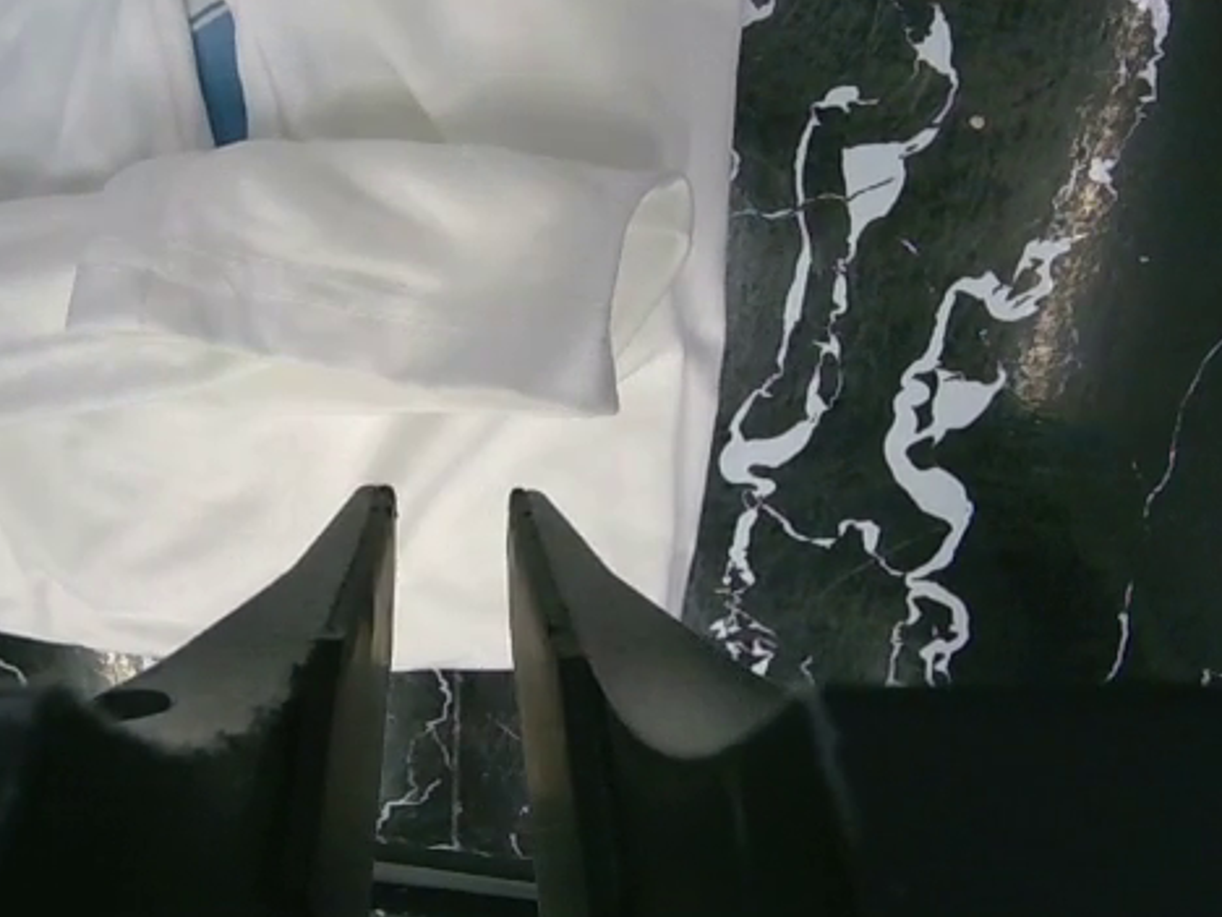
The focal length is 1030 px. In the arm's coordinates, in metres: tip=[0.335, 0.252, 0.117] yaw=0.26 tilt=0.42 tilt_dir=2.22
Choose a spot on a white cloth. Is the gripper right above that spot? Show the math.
White cloth: at (510, 236)
Where the gripper would land: (500, 341)
Gap right in the image ≈ -0.001 m
Gap up in the image ≈ 0.014 m
Image right, in the arm's axes = (cos(yaw), sin(yaw)) = (cos(0.26), sin(0.26)) = (0.966, 0.257)
Image up, in the arm's axes = (-sin(yaw), cos(yaw)) = (-0.257, 0.966)
Move = gap right × image right + gap up × image up = -0.001 × (0.966, 0.257) + 0.014 × (-0.257, 0.966) = (-0.005, 0.013) m
New position = tip + move = (0.335, 0.252) + (-0.005, 0.013) = (0.330, 0.265) m
Distance to move = √((-0.005)² + 0.013²) = 0.014 m
Lined up (within 0.02 m)? 0.014 < 0.02, so yes
